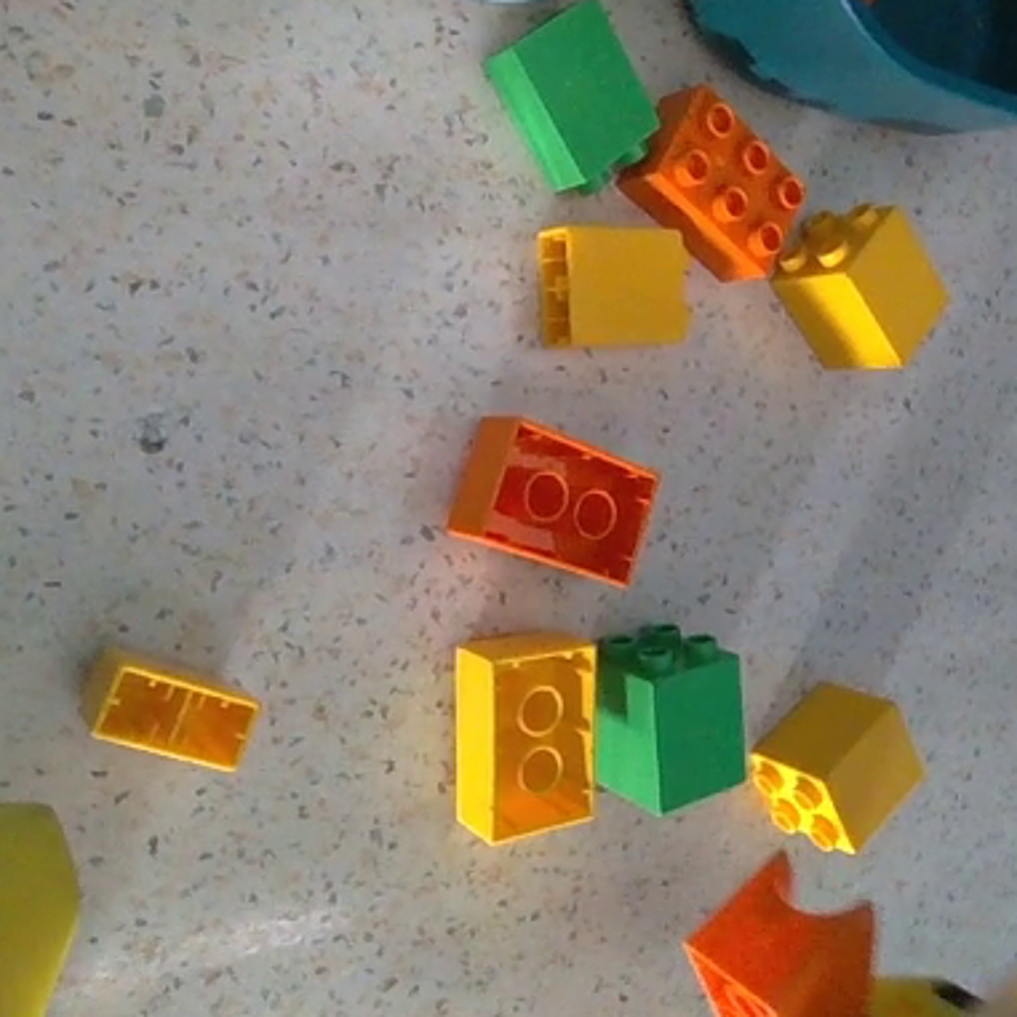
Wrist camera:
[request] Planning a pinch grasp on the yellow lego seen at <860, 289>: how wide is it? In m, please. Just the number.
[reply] 0.044
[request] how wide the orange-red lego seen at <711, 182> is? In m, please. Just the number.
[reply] 0.034
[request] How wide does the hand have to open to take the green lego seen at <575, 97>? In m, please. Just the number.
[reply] 0.034
